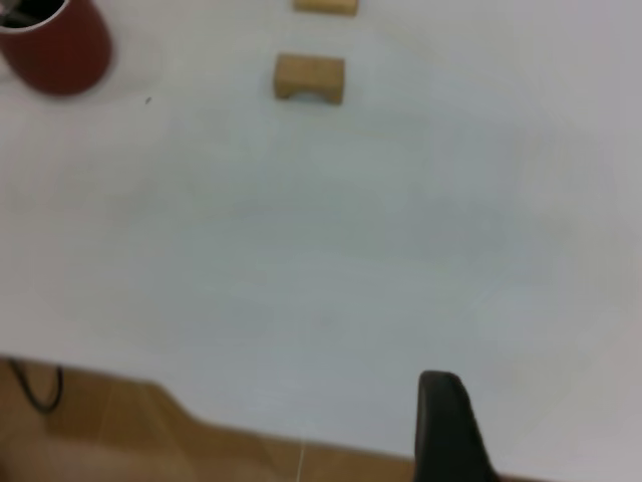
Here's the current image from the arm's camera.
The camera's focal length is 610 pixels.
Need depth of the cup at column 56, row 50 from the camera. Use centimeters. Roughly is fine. About 50cm.
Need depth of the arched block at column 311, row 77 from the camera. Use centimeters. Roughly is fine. About 53cm.
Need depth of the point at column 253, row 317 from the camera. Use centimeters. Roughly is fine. About 48cm.
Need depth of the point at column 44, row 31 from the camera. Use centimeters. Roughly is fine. About 49cm.
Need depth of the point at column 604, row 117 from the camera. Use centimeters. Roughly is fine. About 54cm.
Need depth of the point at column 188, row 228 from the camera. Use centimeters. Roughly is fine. About 51cm.
